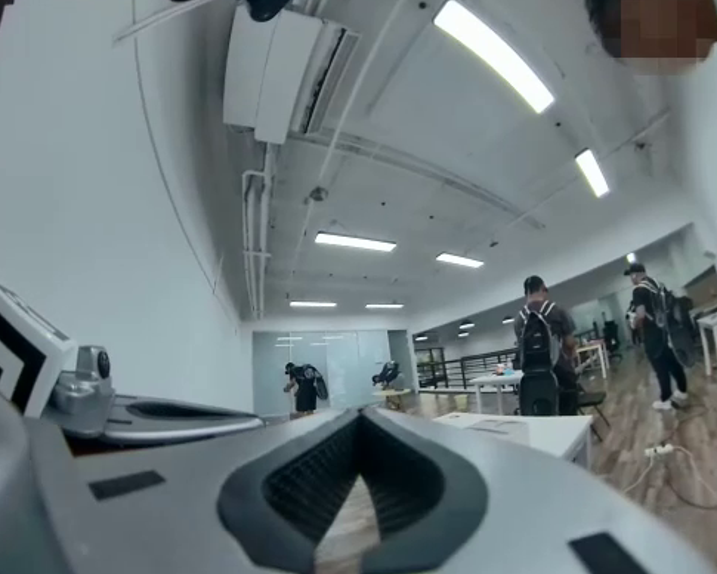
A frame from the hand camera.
how far is the spot at (512, 123) from the spot at (481, 302) in real life
approx 4.17 m
Who's closer to the camera, the spot at (448, 278) or the spot at (482, 201)?
the spot at (482, 201)
Distance, the spot at (323, 367) to the spot at (448, 278)?
~4.37 m
Depth of the spot at (481, 302) from the viewer?
I'd estimate 5.19 m.
